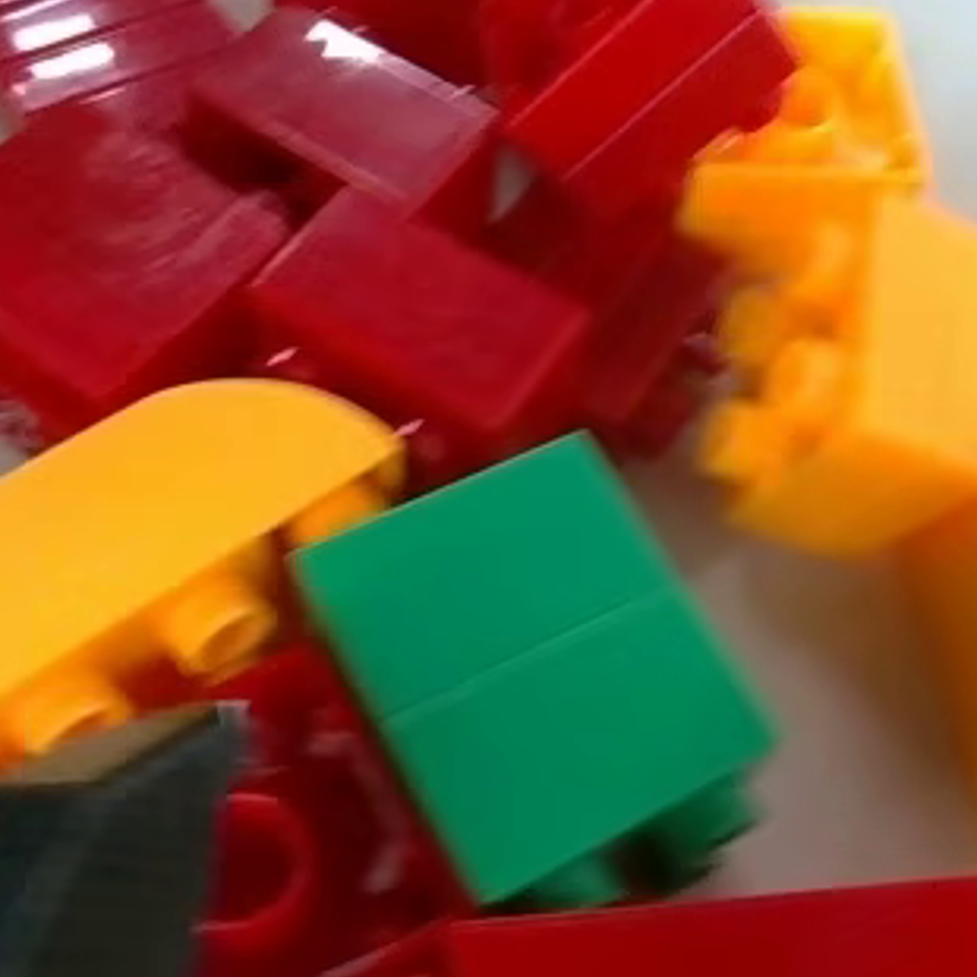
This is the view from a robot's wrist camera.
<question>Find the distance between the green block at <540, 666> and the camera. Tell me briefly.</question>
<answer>Somewhere near 11.3 cm.</answer>
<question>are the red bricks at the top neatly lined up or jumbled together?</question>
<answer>they're jumbled together in a messy pile.</answer>
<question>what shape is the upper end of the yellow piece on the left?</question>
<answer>rounded, like a smooth curve</answer>
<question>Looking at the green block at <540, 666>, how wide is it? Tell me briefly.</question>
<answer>About 3.1 cm.</answer>
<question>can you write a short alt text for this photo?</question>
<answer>a close-up of red, yellow and green toy building bricks piled on a pale surface.</answer>
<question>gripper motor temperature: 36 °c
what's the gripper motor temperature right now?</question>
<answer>36 °c</answer>
